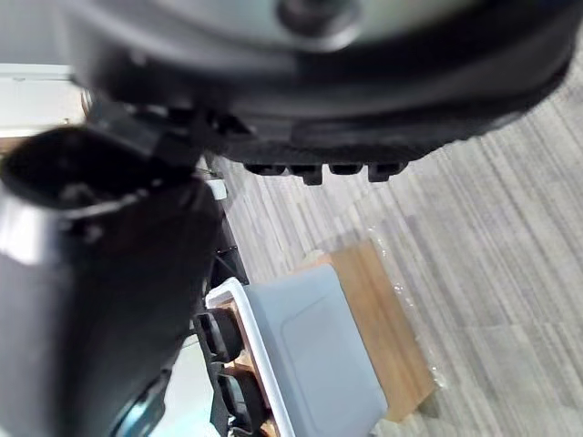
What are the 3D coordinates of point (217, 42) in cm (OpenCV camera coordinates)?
(-1.2, -2.7, 4.0)

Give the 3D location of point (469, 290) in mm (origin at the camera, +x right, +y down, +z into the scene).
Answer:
(469, 181, 761)

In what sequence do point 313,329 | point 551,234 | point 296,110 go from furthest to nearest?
point 313,329
point 551,234
point 296,110

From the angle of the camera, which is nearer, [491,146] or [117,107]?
[117,107]

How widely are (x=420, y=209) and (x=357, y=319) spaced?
0.41 meters

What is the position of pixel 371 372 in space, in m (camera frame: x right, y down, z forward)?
(0.232, 0.479, 0.893)

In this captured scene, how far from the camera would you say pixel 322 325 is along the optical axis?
0.82 meters

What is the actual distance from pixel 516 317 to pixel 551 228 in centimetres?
24.1

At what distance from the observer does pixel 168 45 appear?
4.0 cm

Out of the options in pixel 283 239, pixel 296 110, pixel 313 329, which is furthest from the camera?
pixel 283 239

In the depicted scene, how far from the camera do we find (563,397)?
63.4cm

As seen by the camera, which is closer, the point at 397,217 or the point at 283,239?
the point at 397,217

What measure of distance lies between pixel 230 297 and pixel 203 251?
2.322 feet

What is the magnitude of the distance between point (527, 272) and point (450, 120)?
30.63 inches

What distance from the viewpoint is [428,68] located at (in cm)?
4.3

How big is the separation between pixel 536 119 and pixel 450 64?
711 millimetres

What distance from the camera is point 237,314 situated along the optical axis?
2.380 feet

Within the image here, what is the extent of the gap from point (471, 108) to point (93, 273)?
0.07 metres

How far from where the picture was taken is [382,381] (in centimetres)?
90.4

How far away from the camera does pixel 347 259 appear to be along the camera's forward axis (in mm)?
951

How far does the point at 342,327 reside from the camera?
2.849ft

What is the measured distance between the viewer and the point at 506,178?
0.62 metres

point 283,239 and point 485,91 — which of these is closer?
point 485,91
